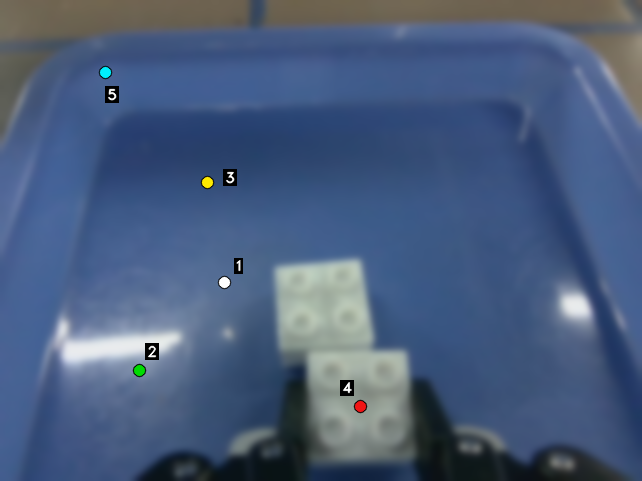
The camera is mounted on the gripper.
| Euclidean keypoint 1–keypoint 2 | 4.5 cm |
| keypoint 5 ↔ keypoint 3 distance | 7.5 cm |
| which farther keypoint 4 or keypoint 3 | keypoint 3 |
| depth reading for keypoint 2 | 17.1 cm |
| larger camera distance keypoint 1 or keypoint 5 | keypoint 5 |
